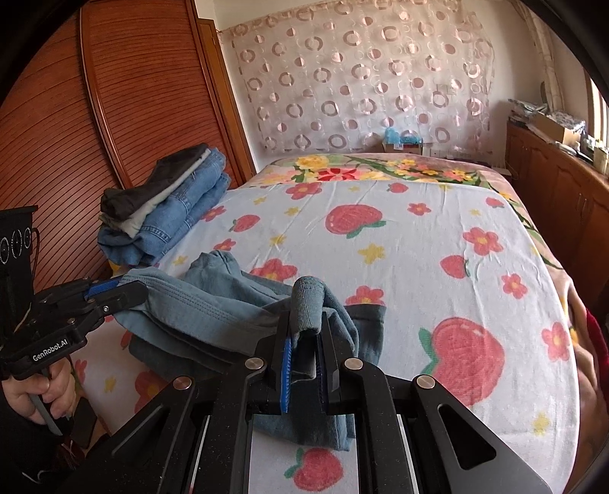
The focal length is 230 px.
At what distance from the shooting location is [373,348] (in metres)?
0.15

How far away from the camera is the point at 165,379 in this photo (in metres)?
0.16

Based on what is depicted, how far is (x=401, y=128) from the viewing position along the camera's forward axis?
1.62 metres

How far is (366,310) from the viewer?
165mm

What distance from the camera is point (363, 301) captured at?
0.21 metres

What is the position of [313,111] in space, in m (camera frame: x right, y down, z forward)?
(0.089, -1.301, 1.765)

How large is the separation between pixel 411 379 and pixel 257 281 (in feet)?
0.59

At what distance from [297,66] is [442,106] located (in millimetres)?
1244

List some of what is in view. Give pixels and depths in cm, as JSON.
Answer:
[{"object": "bed", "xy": [418, 243], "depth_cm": 24.7}, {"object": "wooden wardrobe", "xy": [126, 125], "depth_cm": 63.1}]

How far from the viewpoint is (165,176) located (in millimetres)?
367

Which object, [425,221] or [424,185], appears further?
[424,185]

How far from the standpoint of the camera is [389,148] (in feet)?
5.15

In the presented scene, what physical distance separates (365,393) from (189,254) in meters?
0.34

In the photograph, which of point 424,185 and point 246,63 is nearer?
point 424,185

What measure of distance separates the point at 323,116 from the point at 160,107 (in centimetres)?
142.0

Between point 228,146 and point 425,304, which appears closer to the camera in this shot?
point 425,304

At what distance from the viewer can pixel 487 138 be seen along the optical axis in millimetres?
1284

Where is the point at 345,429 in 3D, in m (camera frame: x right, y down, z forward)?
(0.026, 0.108, 0.117)
